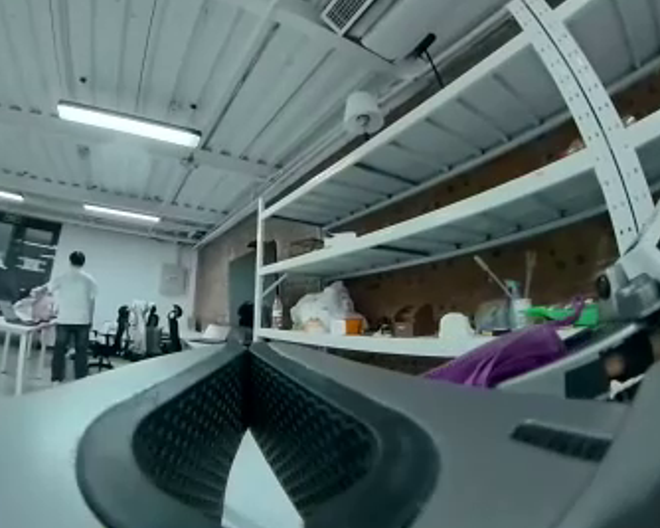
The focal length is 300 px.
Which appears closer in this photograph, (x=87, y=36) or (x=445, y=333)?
(x=445, y=333)

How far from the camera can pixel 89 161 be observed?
2.89m

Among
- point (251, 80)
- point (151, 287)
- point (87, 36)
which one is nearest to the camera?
point (87, 36)

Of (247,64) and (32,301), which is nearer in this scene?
(247,64)

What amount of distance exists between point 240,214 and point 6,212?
182.77 inches

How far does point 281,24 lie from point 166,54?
0.90 metres

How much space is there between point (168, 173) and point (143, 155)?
1.678ft

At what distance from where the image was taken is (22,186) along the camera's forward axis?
117.13 inches

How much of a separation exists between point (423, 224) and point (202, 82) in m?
2.09

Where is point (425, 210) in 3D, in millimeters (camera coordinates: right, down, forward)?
(599, -314, 1873)

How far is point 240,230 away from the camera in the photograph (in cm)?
443.9

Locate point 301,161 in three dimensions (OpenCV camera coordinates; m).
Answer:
(-0.275, -1.082, 3.041)

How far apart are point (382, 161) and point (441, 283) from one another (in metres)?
0.78

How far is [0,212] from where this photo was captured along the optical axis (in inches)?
132.26

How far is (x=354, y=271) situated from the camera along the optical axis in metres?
2.27

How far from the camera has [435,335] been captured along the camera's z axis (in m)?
1.22

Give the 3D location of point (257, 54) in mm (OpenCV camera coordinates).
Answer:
(-462, -1539, 1813)

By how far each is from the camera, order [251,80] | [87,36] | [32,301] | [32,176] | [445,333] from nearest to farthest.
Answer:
[445,333] → [87,36] → [251,80] → [32,301] → [32,176]

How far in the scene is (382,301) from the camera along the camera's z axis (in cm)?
210.7

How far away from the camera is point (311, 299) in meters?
2.10

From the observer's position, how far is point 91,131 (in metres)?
2.22

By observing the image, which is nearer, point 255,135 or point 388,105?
point 388,105

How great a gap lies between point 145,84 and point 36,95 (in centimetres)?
121.1
